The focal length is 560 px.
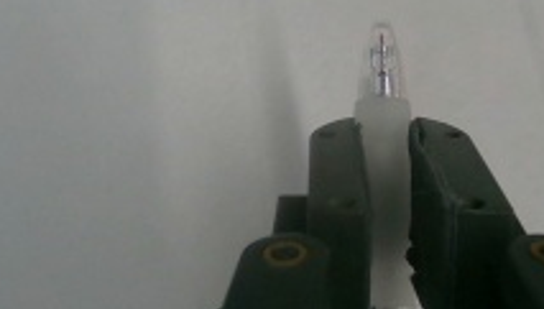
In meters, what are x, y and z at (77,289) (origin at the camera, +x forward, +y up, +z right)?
(0.146, -0.034, -0.048)

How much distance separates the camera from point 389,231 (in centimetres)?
9.7

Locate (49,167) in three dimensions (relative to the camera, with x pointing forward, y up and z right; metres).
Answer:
(0.153, -0.003, -0.057)

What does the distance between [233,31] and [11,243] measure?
8.1 centimetres

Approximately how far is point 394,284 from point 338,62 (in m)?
0.083

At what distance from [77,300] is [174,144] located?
1.80 inches

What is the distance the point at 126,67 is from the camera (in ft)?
0.525

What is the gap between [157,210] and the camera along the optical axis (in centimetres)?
15.1

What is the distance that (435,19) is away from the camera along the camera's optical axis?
0.548 feet

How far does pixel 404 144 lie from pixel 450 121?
68 mm

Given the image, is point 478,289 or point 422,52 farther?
point 422,52

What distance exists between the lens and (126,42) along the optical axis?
0.162 metres

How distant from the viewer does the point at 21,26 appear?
16.2 centimetres

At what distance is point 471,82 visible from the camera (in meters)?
0.162

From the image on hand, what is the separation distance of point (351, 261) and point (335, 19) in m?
0.106

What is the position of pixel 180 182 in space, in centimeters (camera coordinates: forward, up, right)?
(15.3, -0.7, -2.4)

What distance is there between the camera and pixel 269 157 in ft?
0.509

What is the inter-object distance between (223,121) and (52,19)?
0.057 metres

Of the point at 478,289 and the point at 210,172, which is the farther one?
the point at 210,172

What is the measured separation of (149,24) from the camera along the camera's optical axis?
0.536 ft

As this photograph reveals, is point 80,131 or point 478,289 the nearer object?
point 478,289
